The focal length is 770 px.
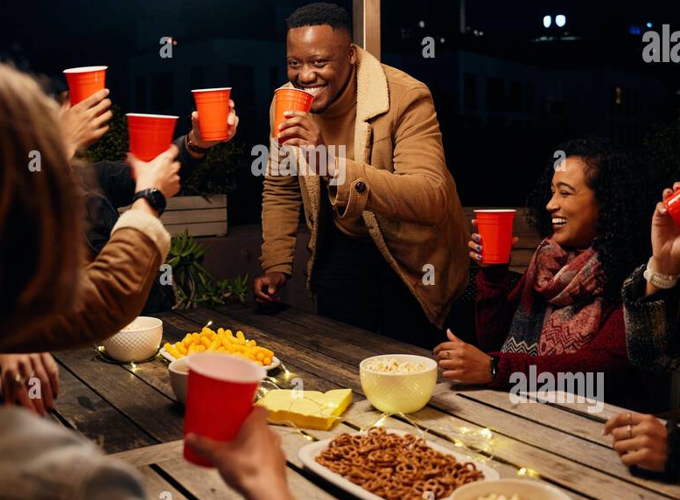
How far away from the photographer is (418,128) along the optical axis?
9.69 feet

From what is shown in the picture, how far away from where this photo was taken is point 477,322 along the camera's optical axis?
2776mm

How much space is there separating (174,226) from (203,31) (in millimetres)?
18503

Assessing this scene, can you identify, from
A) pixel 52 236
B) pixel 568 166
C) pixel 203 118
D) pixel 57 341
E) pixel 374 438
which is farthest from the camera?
pixel 568 166

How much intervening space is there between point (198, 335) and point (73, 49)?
62.3ft

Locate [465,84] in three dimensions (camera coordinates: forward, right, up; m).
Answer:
(25.04, 4.08, 5.43)

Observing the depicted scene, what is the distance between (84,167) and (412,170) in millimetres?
1204

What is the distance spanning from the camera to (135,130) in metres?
1.67

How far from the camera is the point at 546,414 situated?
6.05ft

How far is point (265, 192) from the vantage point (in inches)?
133

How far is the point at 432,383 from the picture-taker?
184 cm

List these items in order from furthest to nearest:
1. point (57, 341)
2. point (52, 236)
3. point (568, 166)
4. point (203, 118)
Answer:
point (568, 166) > point (203, 118) > point (57, 341) > point (52, 236)

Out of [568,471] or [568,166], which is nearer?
[568,471]

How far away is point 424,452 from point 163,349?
1.11 metres

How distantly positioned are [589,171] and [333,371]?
43.1 inches

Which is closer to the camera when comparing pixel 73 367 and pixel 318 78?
pixel 73 367

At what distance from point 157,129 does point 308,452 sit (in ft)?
2.47

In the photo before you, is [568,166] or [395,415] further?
[568,166]

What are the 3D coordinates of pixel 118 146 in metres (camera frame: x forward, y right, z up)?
(4.56, -1.35, 0.63)

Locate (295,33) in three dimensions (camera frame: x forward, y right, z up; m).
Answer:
(2.95, -0.18, 0.85)

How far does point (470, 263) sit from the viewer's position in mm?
3724

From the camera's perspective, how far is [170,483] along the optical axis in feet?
4.82

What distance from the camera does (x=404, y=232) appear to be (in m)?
2.97
